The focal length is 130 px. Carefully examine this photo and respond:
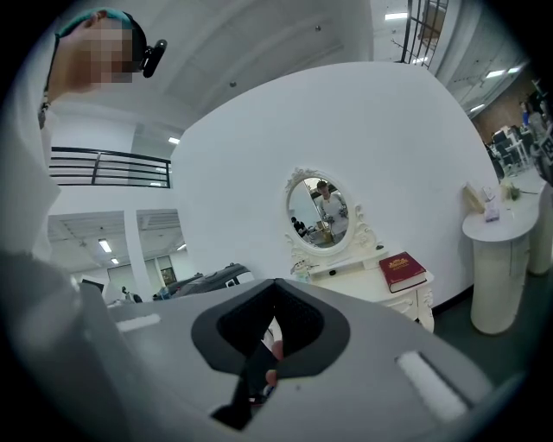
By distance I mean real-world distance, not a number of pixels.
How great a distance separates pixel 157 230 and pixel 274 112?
334.3 cm

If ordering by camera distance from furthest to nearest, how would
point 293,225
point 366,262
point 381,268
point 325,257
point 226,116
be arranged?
point 226,116 > point 293,225 > point 325,257 > point 366,262 > point 381,268

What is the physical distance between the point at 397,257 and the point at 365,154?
2.394 ft

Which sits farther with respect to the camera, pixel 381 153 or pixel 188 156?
pixel 188 156

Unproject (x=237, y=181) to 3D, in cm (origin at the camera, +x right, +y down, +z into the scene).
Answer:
(-40.4, -38.2, 129.3)

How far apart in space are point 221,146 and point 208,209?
0.79 meters

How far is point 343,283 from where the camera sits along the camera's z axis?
79.2 centimetres

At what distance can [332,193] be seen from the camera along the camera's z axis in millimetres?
936

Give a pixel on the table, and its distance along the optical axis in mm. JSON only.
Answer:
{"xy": [380, 287], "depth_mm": 597}

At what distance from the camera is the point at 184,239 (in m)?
2.02

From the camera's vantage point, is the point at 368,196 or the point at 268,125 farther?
the point at 268,125

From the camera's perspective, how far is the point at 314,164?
941 mm

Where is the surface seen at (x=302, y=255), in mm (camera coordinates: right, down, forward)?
(213, 302, 1033)

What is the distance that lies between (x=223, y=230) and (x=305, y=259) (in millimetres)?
966

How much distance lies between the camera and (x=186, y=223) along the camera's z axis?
1.92 metres

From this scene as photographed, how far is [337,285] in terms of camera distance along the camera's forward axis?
0.80 meters

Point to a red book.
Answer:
[403,269]

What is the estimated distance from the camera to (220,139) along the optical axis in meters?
1.38

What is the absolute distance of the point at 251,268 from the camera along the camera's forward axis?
129.2cm
